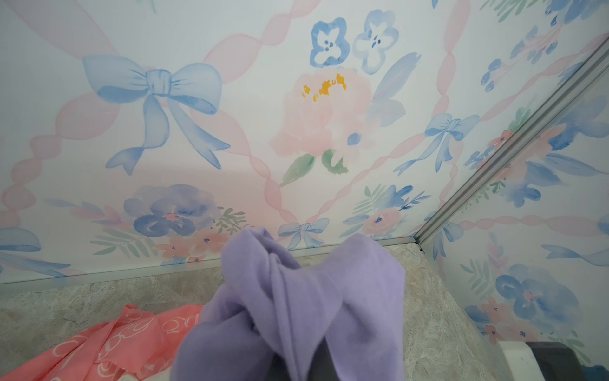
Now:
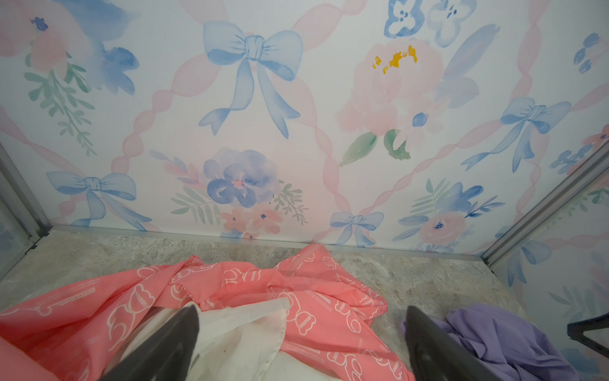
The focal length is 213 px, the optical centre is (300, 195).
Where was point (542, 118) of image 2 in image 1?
[458, 129]
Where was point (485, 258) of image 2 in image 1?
[417, 238]
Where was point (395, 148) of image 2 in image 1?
[333, 165]
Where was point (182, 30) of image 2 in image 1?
[51, 67]
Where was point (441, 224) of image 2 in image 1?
[379, 218]
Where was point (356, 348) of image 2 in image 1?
hidden
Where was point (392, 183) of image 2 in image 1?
[333, 193]
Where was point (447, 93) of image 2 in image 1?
[377, 114]
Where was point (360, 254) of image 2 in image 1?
[309, 258]
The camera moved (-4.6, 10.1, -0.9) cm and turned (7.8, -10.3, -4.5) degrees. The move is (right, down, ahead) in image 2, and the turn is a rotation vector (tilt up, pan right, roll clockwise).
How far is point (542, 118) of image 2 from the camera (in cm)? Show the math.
Same point in image 1: (458, 129)
Lens distortion: small
Corrected for the turn = (458, 129) rotated by (-7.8, 10.3, 4.5) degrees = (525, 167)
Shift in y = 167 − 118 = 49 px
Pixels from centre = 167 − 195 = -28 px
Depth = (focal length × move down − pixels from centre × move ahead) / shift = (213 × 10.1 − (-28) × (-0.9)) / 49 = (2151.3 − 25.2) / 49 = 2126.1 / 49 = 43.4 cm
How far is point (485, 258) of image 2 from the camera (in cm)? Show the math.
Same point in image 1: (417, 238)
Lens distortion: small
Corrected for the turn = (417, 238) rotated by (-7.8, 10.3, 4.5) degrees = (474, 290)
Shift in y = 290 − 258 = 32 px
Pixels from centre = 290 − 195 = 95 px
Depth = (focal length × move down − pixels from centre × move ahead) / shift = (213 × 10.1 − 95 × (-0.9)) / 32 = (2151.3 − (-85.5)) / 32 = 2236.8 / 32 = 69.9 cm
